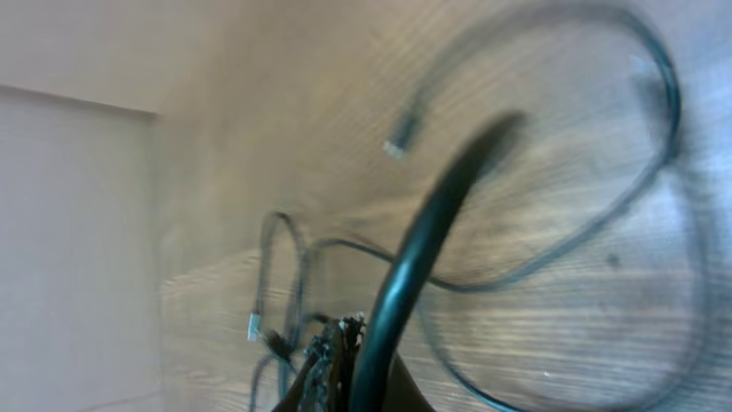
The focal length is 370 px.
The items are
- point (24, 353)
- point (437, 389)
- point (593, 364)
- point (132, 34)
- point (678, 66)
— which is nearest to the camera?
point (678, 66)

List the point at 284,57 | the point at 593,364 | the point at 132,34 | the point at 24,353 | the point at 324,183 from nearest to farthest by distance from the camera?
1. the point at 593,364
2. the point at 324,183
3. the point at 284,57
4. the point at 132,34
5. the point at 24,353

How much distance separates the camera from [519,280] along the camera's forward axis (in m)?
0.196

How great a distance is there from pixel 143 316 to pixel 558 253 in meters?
0.874

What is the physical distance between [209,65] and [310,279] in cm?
40.6

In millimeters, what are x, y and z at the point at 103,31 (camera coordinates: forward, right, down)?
(581, -411, -273)

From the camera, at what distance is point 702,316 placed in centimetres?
14.1

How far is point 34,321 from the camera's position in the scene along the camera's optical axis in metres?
0.691

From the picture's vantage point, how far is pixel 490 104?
0.687 ft

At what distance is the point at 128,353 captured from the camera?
76.8 cm

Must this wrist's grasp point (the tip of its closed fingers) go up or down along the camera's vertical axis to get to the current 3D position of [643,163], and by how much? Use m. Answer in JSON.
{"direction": "up", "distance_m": 0.052}

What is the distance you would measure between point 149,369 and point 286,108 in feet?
2.320

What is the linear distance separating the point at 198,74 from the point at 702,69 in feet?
2.116

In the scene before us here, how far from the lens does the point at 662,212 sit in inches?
5.91

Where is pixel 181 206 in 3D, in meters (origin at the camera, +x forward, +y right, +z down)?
(0.690, -0.339, 0.005)

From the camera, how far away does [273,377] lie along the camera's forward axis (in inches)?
16.02

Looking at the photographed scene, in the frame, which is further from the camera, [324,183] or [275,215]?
[275,215]

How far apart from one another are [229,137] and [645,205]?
0.473 metres

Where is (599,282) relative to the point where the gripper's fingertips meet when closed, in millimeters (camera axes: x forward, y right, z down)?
(73, 108, 1)

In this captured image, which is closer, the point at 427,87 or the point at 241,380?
the point at 427,87

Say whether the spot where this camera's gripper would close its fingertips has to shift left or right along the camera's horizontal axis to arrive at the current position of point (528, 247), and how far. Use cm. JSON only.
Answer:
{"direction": "right", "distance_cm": 8.7}

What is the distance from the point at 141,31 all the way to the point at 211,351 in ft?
1.701

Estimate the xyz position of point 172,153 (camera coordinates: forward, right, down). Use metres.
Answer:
(0.744, -0.384, -0.101)

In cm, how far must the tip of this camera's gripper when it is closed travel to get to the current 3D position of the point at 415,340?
17.1

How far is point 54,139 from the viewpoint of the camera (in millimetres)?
779

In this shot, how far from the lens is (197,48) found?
62.2 centimetres

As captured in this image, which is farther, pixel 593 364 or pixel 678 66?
pixel 593 364
